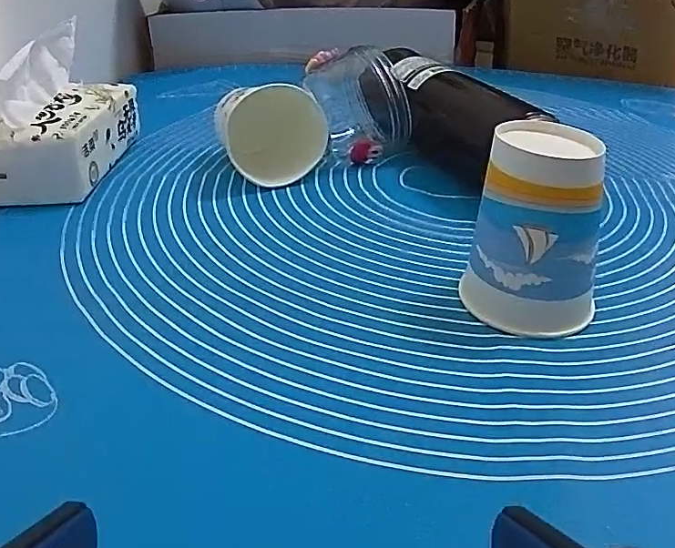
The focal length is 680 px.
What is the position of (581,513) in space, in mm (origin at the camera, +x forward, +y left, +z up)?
(216, -86, -81)

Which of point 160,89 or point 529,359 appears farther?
point 160,89

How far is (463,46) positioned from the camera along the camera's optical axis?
2.479 ft

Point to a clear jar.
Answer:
[358, 108]

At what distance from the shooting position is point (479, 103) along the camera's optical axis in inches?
16.77

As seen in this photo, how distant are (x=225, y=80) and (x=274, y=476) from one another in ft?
1.852

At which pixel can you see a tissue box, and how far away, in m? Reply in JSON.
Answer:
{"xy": [57, 149], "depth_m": 0.418}

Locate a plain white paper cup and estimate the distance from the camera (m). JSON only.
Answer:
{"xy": [273, 131], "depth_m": 0.442}

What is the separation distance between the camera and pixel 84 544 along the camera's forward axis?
4.80 inches

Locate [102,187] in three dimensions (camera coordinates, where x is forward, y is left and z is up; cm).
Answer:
(46.5, 16.6, 6.5)

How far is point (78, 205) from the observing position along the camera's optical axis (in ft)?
1.447

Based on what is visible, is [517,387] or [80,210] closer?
[517,387]

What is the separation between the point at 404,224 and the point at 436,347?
0.122m

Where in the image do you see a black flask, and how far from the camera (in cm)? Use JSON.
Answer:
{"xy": [458, 113], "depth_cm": 43.1}

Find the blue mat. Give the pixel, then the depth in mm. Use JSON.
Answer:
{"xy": [208, 413], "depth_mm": 263}

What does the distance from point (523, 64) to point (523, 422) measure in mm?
660

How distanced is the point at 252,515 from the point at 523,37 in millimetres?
738

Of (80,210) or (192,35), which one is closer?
(80,210)

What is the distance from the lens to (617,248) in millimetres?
383

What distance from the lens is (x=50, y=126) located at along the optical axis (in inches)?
16.62

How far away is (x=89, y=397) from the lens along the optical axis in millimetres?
270

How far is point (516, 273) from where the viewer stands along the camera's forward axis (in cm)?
29.8
